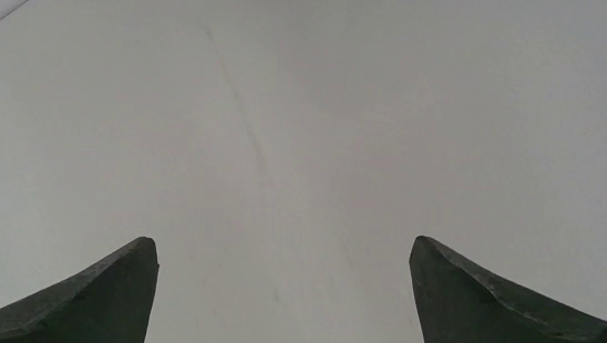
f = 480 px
### What's the depth to the spot at pixel <208, 228>?
29.4 cm

### Could you check which is nearer to the camera, the spot at pixel <561, 215> or the spot at pixel <54, 35>?
the spot at pixel <561, 215>

### Can you tell how far the spot at pixel <263, 235> is from the camera?
28.5 cm

